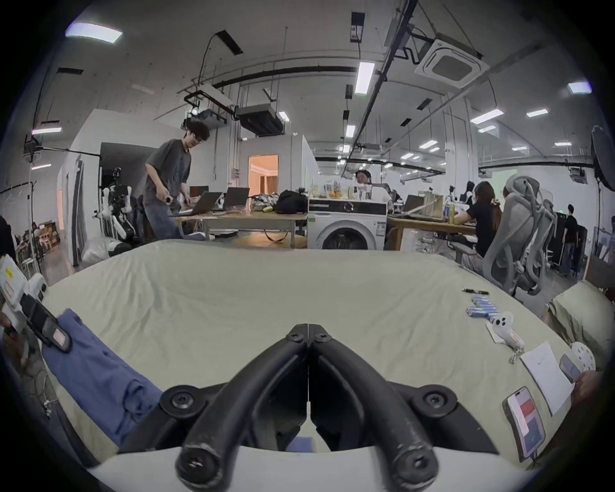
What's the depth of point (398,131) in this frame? 279.5 in
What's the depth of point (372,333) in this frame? 13.9 in
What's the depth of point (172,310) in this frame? 14.8 in
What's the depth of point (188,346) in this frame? 11.0 in
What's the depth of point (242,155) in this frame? 225.3 in
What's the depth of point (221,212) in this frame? 46.9 in
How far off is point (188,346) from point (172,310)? 6.0 in
